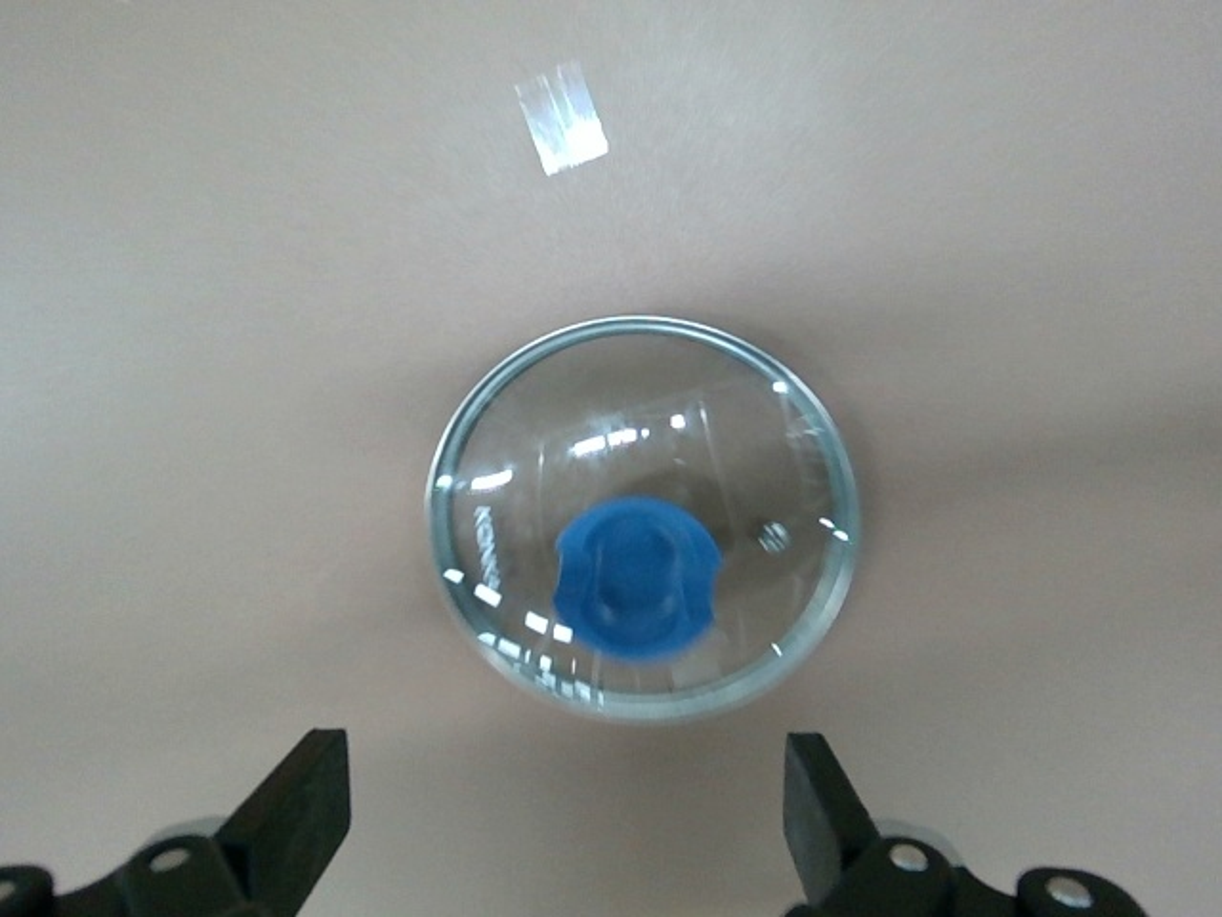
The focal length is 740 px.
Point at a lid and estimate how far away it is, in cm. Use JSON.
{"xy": [642, 495], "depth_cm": 29.5}
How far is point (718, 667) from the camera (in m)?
0.320
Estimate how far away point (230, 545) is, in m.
0.312
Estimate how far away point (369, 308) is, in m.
0.277
